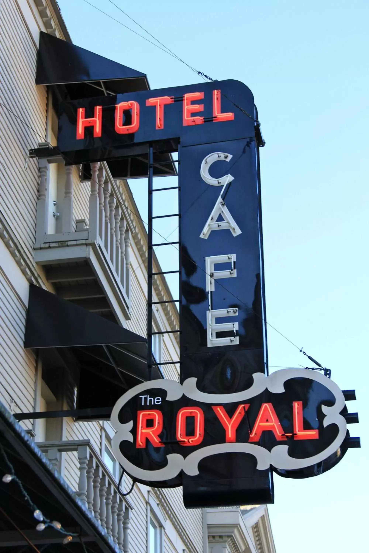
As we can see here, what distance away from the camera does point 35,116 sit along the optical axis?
16.3 meters

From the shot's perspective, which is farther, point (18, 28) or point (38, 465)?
point (18, 28)

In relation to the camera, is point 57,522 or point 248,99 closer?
point 57,522

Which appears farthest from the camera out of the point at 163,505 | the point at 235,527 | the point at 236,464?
the point at 235,527

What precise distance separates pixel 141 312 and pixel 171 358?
3.88m

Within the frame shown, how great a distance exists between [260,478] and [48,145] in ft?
21.7

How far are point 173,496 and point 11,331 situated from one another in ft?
37.9

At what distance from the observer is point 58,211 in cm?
1658

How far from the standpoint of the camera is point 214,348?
552 inches

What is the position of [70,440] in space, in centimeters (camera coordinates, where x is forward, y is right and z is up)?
(1500, -174, -251)

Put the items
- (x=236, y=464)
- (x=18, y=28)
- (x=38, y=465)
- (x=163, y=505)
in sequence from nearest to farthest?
(x=38, y=465), (x=236, y=464), (x=18, y=28), (x=163, y=505)

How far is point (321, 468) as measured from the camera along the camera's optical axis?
1277 cm

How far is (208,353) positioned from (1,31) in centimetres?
585

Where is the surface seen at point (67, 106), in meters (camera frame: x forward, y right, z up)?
(16.70, -1.99, 2.90)

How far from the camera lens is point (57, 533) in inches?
433

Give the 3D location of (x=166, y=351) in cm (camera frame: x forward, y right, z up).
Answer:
(2580, -48, -197)

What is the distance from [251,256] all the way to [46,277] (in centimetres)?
348

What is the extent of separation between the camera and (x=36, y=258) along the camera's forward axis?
15.3 m

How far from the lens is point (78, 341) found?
14570mm

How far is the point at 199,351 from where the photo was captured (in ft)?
46.0

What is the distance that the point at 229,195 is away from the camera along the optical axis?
50.0 ft

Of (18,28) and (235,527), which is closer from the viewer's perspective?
(18,28)

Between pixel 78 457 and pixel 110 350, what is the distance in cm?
242
